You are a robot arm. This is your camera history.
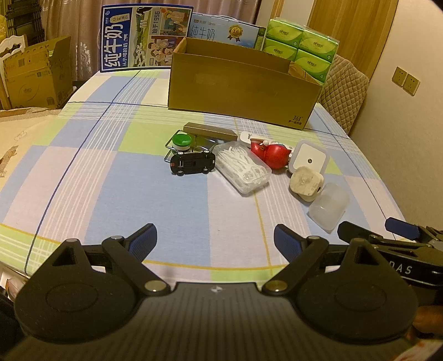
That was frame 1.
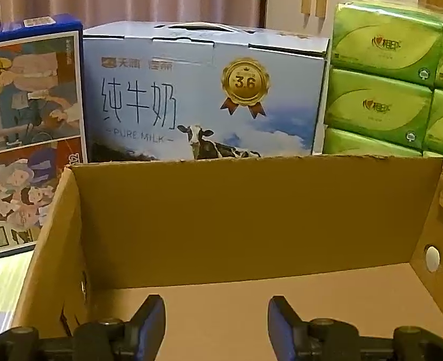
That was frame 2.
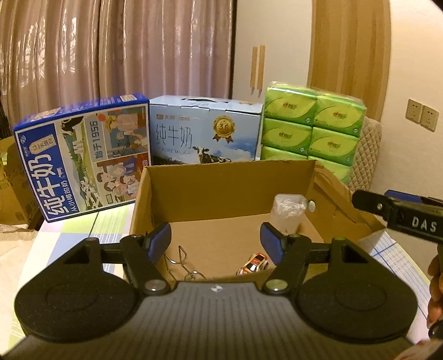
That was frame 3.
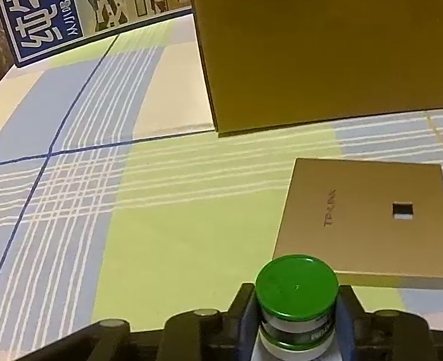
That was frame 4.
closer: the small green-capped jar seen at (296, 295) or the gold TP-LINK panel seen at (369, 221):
The small green-capped jar
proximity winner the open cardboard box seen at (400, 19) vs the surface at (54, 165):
The open cardboard box seen at (400, 19)
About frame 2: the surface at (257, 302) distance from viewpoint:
33.9 cm
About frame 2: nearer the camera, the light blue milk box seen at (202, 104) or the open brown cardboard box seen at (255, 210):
The open brown cardboard box
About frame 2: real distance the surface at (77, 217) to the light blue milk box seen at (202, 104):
17.5 cm
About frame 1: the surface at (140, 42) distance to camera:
50.2 cm
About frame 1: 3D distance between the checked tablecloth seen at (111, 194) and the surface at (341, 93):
103.2 cm
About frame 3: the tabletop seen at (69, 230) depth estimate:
33.9 cm
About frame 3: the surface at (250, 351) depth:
3.5 cm
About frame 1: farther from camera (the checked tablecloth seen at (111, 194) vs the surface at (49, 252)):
The checked tablecloth seen at (111, 194)
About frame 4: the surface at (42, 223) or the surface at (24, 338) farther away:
The surface at (42, 223)
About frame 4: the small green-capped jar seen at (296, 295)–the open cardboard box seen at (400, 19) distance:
18.9 cm
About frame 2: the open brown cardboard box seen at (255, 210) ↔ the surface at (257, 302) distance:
8.4 cm
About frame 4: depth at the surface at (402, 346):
8.1 cm
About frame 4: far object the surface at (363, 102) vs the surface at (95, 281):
The surface at (363, 102)
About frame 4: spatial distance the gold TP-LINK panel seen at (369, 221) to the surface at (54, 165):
22.7 cm
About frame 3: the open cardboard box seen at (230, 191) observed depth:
37.8 cm
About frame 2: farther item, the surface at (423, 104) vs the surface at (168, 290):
The surface at (423, 104)
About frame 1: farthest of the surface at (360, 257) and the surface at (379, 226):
The surface at (379, 226)
